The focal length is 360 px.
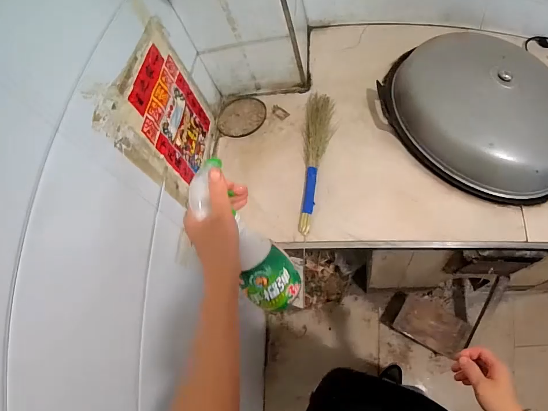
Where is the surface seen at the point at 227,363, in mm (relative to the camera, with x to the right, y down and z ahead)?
(-53, 170, 359)

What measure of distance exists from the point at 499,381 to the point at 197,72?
3.082 ft

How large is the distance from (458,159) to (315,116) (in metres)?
0.38

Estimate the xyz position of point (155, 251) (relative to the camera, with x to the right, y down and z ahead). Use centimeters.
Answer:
(-23.4, 8.4, 67.5)

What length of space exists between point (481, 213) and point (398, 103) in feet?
1.17

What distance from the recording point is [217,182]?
0.39 m

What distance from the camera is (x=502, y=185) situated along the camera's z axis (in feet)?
2.26

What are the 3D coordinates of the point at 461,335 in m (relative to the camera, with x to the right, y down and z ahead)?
(0.686, 0.450, 1.107)

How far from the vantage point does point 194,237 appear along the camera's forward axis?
39.7cm

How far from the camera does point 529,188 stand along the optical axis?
0.67m

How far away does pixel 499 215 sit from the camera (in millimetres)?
708

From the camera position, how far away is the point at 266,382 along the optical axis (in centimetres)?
132.7

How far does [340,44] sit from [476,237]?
760 mm

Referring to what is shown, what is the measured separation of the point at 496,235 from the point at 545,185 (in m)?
0.18

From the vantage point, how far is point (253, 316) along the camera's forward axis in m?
1.45

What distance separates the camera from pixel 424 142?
0.80 meters

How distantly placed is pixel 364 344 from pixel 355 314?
13.3cm

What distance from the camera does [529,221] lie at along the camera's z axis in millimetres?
695
